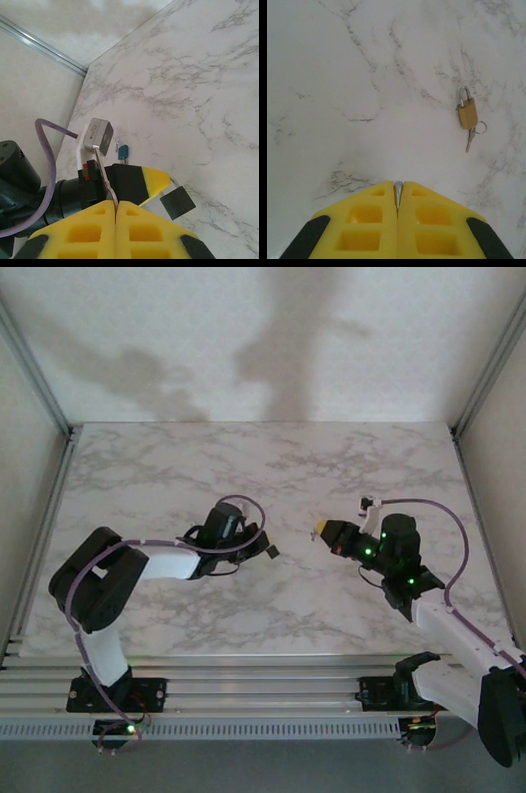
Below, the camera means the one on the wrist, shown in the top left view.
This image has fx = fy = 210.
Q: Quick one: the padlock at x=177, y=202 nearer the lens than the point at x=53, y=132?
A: yes
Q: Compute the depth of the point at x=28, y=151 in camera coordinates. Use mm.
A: about 739 millimetres
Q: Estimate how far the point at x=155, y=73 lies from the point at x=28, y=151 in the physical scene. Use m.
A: about 0.542 metres
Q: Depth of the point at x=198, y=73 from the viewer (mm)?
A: about 359 millimetres
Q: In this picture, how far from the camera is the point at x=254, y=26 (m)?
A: about 0.311 metres
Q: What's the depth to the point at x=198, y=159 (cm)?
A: about 29.4 centimetres
